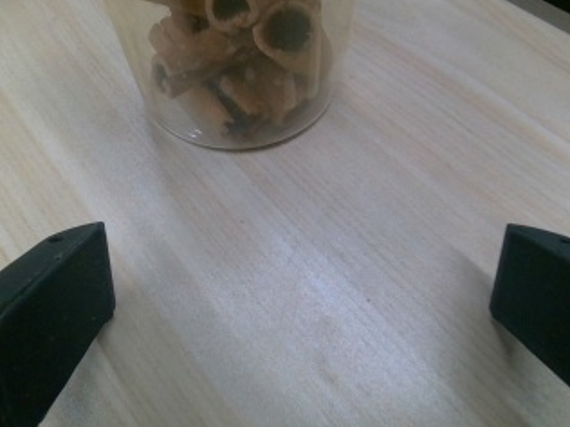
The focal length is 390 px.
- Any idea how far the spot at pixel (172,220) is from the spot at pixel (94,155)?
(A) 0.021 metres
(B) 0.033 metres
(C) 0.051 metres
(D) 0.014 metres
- B
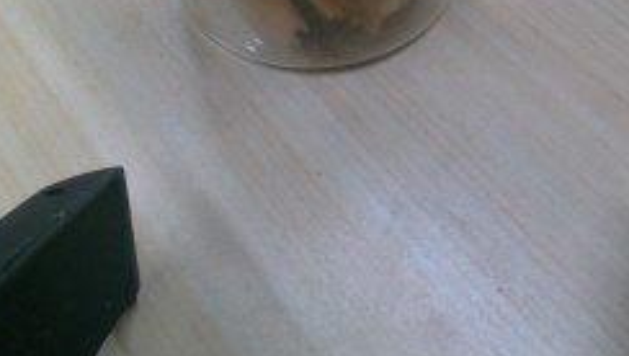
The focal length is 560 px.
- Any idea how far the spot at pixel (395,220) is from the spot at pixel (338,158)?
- 0.016 metres
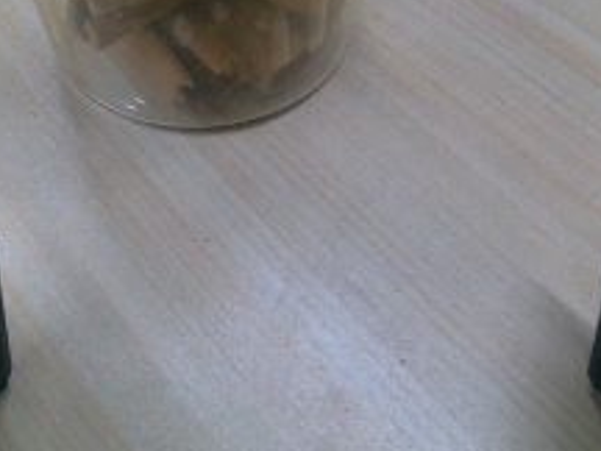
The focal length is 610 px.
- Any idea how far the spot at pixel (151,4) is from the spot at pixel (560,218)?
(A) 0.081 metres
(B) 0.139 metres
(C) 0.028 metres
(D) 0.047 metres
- A
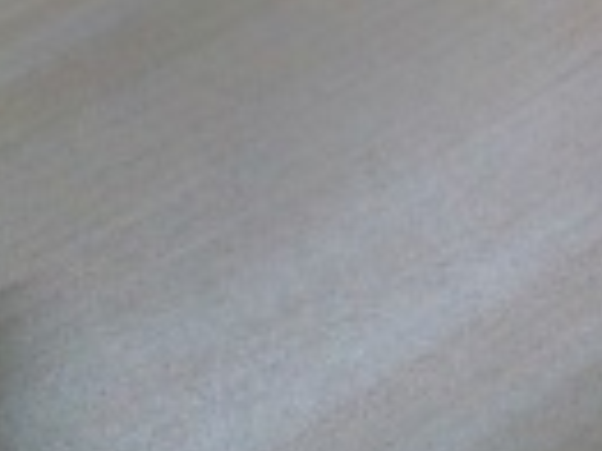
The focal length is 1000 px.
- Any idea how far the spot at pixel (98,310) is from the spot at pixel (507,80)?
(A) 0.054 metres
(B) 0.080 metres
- A
